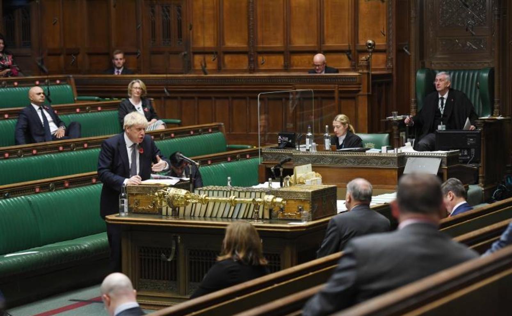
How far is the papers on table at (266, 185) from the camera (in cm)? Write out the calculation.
Edges: (252, 186), (280, 186)
Actual span across the line of sight ≈ 23.6 cm
Apparent span = 280 - 252 = 28 px
Focal length ≈ 1910 px
Depth = focal length × actual span / apparent span = 1910 × 23.6 / 28 = 1609.9 cm
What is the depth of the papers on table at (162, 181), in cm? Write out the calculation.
Edges: (140, 183), (179, 181)
Actual span across the line of sight ≈ 29.0 cm
Apparent span = √((179 - 140)² + (183 - 181)²) = 39 px
Depth = focal length × actual span / apparent span = 1910 × 29.0 / 39 = 1420.3 cm
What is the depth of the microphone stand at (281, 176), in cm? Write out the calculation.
Edges: (281, 166), (281, 187)
Actual span across the line of sight ≈ 15.7 cm
Apparent span = 187 - 166 = 21 px
Depth = focal length × actual span / apparent span = 1910 × 15.7 / 21 = 1428.0 cm
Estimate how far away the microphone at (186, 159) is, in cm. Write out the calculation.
Edges: (176, 152), (199, 166)
Actual span across the line of sight ≈ 20.9 cm
Apparent span = √((199 - 176)² + (166 - 152)²) = 27 px
Depth = focal length × actual span / apparent span = 1910 × 20.9 / 27 = 1478.5 cm
